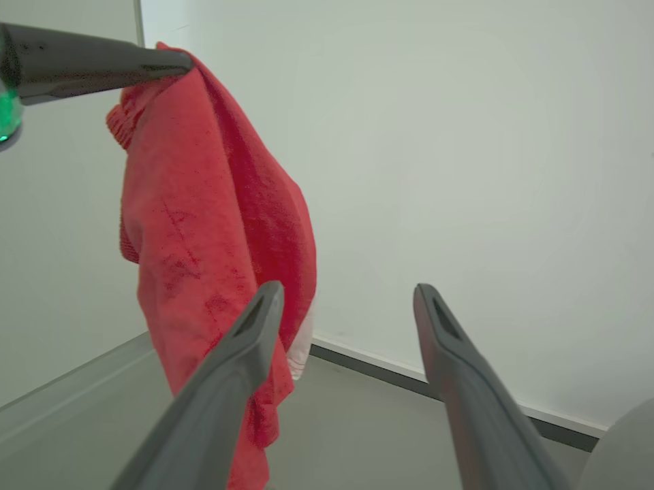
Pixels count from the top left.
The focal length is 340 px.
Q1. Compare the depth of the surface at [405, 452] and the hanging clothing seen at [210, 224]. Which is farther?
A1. the surface at [405, 452]

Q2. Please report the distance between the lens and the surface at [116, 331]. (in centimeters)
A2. 82 centimeters

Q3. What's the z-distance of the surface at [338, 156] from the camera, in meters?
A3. 0.76 meters

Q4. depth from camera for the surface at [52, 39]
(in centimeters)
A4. 15 centimeters

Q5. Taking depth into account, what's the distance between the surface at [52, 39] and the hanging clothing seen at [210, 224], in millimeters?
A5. 104 millimeters

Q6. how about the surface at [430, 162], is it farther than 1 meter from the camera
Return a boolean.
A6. false

